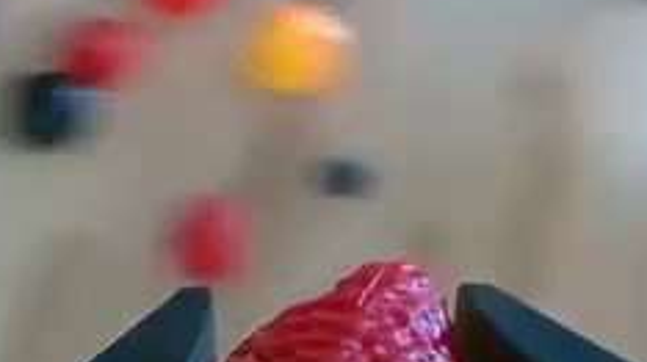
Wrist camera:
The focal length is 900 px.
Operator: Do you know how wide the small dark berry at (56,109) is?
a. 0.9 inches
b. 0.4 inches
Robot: a
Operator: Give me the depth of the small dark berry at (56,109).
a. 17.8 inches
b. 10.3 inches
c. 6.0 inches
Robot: b
